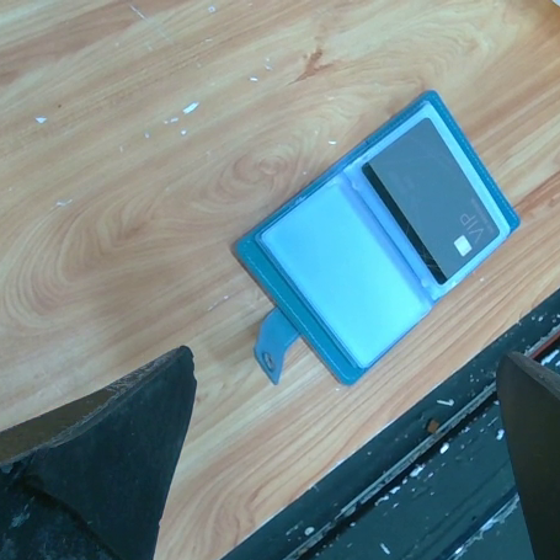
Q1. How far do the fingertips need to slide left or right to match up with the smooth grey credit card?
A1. 38 mm right

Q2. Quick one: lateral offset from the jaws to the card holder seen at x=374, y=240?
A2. 15 mm right

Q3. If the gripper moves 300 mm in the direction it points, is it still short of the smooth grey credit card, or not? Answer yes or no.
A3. No

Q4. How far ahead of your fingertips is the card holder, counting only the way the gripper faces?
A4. 138 mm

